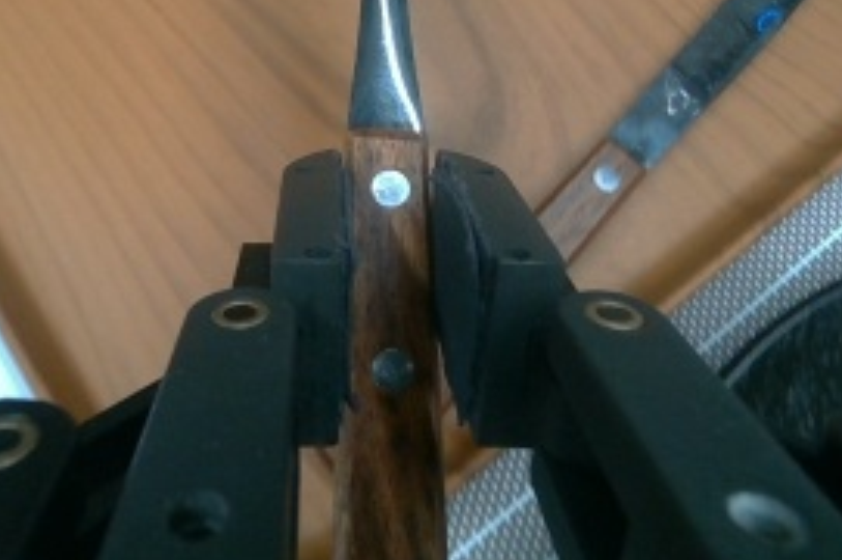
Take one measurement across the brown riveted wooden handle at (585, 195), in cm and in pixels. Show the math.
True size ≈ 1.2 cm
Opposite edges: (566, 179), (606, 214)
Apparent size = √((606 − 566)² + (214 − 179)²) = 53 px
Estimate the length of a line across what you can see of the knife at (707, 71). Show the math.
True size ≈ 1.2 cm
Opposite edges: (685, 51), (722, 85)
Apparent size = √((722 − 685)² + (85 − 51)²) = 50 px
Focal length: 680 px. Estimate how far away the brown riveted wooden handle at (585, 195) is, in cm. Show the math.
Depth = focal length × true size / apparent size = 680 × 1.2 / 53 = 15.4 cm
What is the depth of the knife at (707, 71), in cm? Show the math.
Depth = focal length × true size / apparent size = 680 × 1.2 / 50 = 16.3 cm
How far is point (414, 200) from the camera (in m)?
0.100
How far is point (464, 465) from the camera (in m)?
0.145
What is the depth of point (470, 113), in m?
0.170
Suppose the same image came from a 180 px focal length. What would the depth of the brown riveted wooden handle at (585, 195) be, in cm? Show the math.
Depth = focal length × true size / apparent size = 180 × 1.2 / 53 = 4.1 cm
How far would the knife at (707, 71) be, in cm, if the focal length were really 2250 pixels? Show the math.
Depth = focal length × true size / apparent size = 2250 × 1.2 / 50 = 54.0 cm
